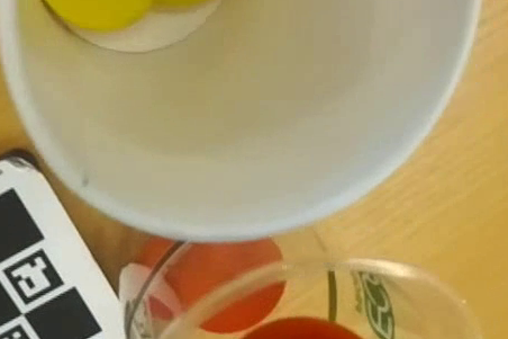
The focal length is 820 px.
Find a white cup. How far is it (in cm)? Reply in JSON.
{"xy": [228, 133], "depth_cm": 20.4}
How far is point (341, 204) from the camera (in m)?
0.172
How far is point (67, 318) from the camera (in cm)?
28.0
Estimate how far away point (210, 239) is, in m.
0.166
